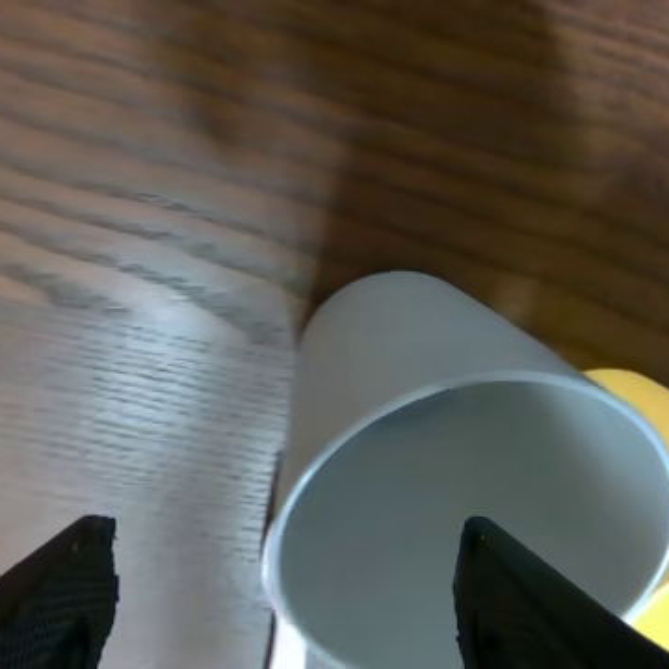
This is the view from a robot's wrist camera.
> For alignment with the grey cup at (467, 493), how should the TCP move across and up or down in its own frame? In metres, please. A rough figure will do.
0.05 metres right, then 0.04 metres down
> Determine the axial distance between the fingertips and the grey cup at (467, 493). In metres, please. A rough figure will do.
0.06 metres
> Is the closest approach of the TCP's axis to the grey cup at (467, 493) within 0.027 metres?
no
